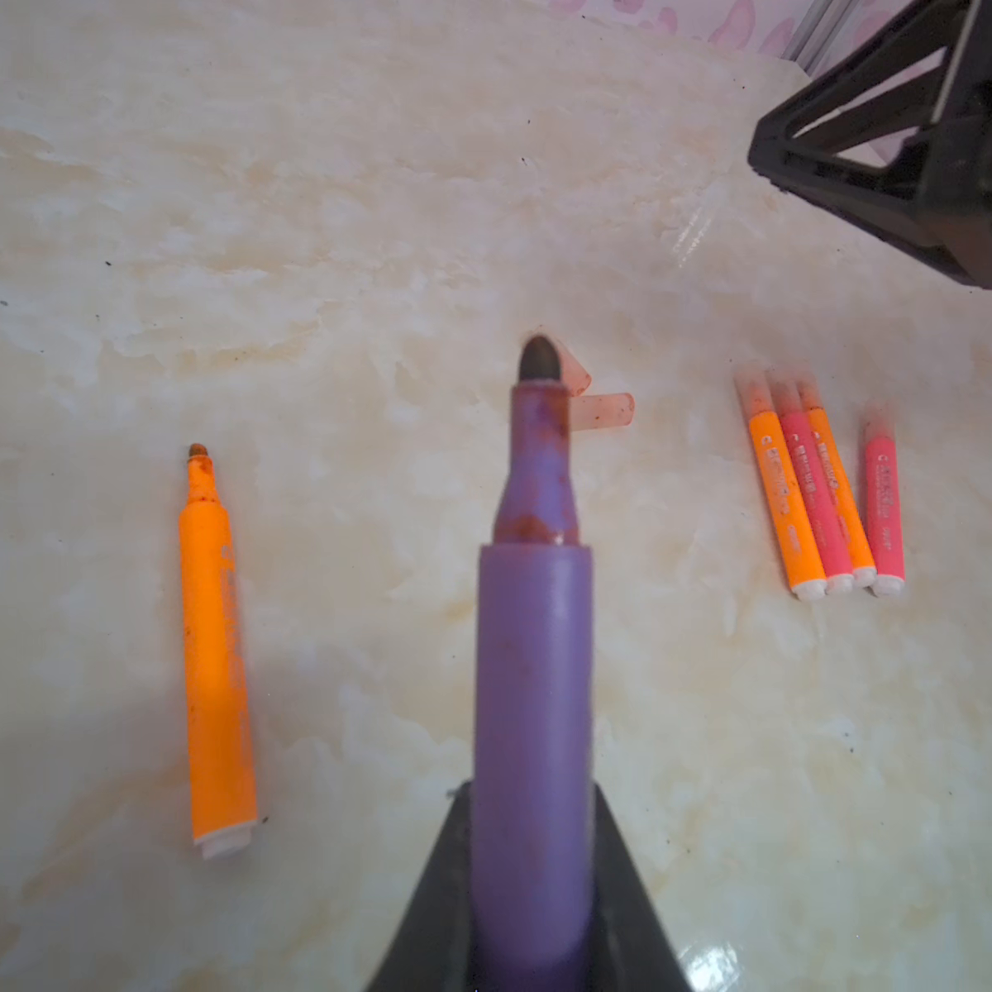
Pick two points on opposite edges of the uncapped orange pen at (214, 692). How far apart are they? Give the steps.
Actual span ≈ 12.2 cm
Opposite edges: (195, 444), (227, 851)
Span in the image = √((227 − 195)² + (851 − 444)²) = 408 px
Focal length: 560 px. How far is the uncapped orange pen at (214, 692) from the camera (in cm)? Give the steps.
Depth = focal length × actual span / span in the image = 560 × 12.2 / 408 = 16.7 cm
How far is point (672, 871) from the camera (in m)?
0.191
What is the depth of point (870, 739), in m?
0.243
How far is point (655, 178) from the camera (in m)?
0.413
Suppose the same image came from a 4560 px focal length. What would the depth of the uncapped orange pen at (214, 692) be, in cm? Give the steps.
Depth = focal length × actual span / span in the image = 4560 × 12.2 / 408 = 136.4 cm
